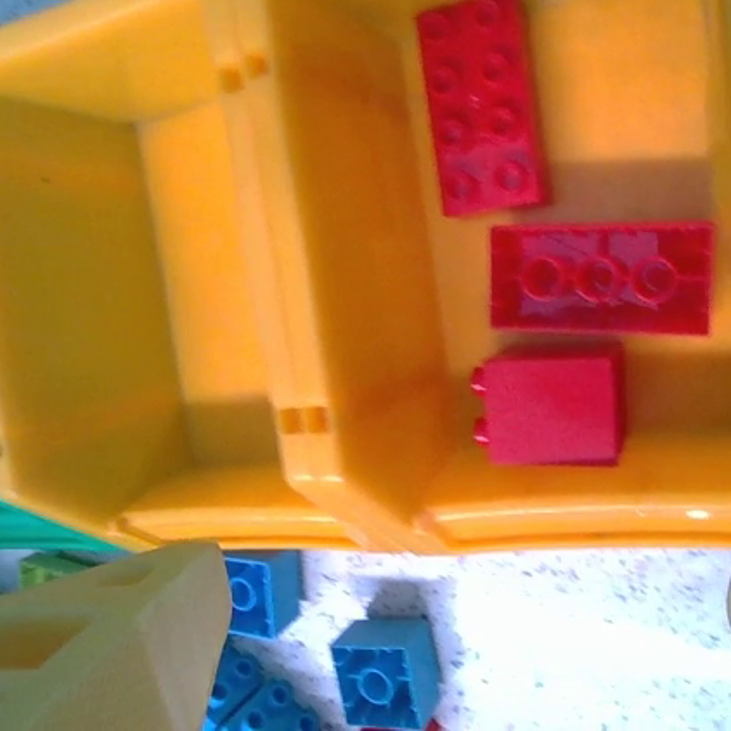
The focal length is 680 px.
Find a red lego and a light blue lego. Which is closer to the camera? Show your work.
Red lego: pixel (473, 42), depth ≈ 20.3 cm
Light blue lego: pixel (385, 657), depth ≈ 24.5 cm
Depths: 20.3 < 24.5
Closer to the camera: red lego
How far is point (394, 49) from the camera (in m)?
0.22
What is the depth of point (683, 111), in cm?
20.4
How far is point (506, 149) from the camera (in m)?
0.20
